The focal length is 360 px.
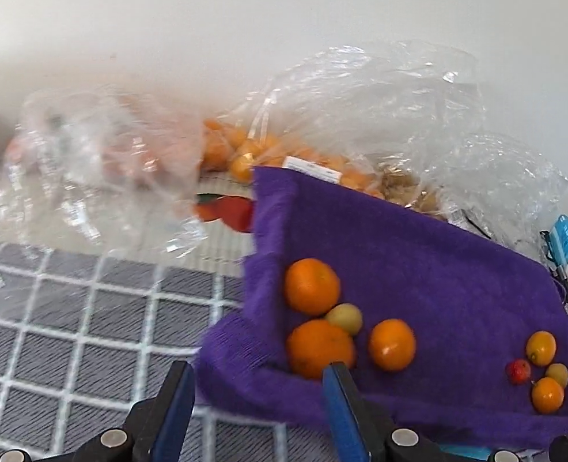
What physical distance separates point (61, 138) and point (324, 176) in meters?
0.244

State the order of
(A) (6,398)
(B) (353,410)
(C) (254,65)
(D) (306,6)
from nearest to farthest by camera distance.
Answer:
(B) (353,410) → (A) (6,398) → (D) (306,6) → (C) (254,65)

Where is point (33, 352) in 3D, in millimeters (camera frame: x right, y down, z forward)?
(-154, 70, 168)

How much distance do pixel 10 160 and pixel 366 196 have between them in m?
0.314

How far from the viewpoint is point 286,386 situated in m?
0.167

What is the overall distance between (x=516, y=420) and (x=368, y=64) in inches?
12.95

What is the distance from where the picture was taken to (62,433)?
140 mm

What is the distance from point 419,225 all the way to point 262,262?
0.602ft

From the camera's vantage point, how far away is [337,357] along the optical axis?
0.637 feet

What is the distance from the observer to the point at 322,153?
368mm

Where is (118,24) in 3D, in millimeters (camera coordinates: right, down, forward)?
(-183, -249, 331)

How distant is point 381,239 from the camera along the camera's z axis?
0.332 metres

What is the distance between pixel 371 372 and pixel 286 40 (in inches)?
13.74

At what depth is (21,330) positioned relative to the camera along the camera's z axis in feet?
0.570

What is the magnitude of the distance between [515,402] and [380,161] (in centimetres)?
28.8

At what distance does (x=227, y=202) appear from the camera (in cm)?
33.4

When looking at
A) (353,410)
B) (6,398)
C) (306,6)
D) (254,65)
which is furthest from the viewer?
(254,65)

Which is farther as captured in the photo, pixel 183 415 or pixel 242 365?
pixel 242 365

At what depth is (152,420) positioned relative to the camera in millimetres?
74

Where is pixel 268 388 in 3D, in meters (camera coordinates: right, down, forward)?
(-0.007, 0.079, 0.167)

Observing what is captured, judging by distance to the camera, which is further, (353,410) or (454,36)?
(454,36)

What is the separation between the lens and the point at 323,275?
23.7 cm

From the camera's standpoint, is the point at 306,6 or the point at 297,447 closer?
the point at 297,447
